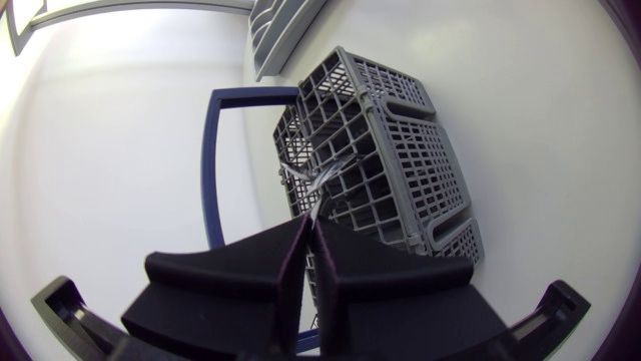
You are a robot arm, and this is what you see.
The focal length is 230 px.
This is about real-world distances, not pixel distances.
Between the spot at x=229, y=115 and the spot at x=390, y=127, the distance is 775 millimetres.
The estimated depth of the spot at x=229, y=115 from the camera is 818 millimetres.
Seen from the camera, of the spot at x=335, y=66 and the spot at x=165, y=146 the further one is the spot at x=165, y=146.
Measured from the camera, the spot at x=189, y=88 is 775 millimetres away.
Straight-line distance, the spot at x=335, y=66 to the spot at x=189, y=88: 817 millimetres.
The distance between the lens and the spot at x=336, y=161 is 167 millimetres.
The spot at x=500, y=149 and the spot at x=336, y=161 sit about 154 millimetres from each other.
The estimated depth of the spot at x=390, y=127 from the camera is 153 millimetres.
